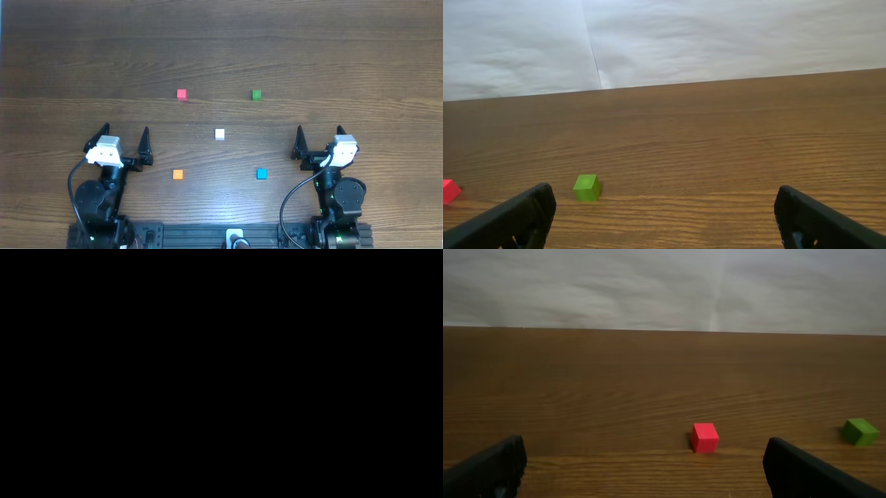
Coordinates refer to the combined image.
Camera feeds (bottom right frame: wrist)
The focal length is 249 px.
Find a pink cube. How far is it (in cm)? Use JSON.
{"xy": [705, 438], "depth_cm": 30.6}
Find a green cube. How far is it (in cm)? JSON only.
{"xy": [860, 432], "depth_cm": 33.5}
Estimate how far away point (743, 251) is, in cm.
57.9
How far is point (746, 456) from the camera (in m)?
0.317
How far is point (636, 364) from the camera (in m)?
0.499
